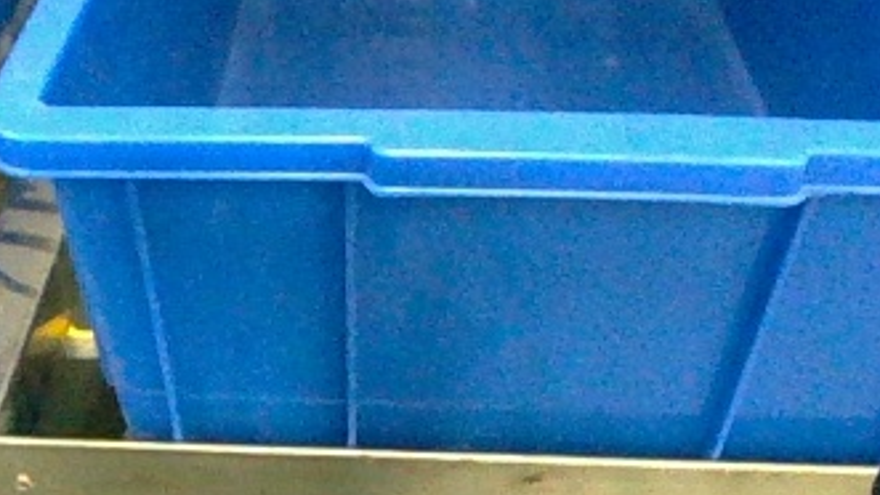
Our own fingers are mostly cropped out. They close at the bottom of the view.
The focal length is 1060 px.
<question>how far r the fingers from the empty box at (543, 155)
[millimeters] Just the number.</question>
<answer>204</answer>
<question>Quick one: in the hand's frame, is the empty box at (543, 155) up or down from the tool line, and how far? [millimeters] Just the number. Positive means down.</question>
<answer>57</answer>
